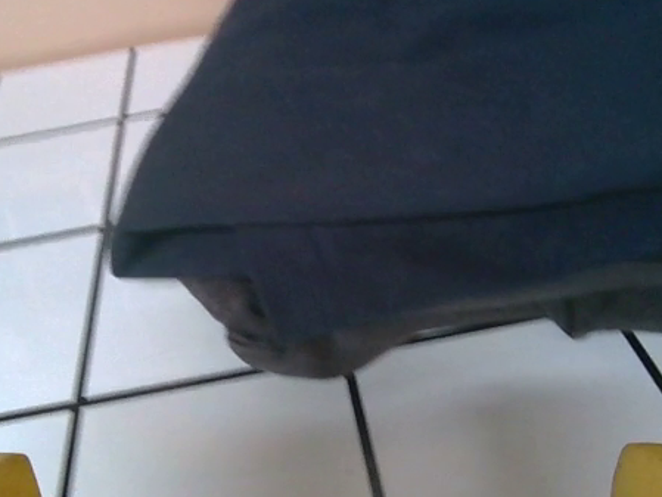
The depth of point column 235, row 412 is 20.0 cm.
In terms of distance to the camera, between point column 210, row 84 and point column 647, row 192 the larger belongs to point column 210, row 84.
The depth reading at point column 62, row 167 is 31.9 cm.
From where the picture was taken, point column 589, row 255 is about 18.3 cm away.
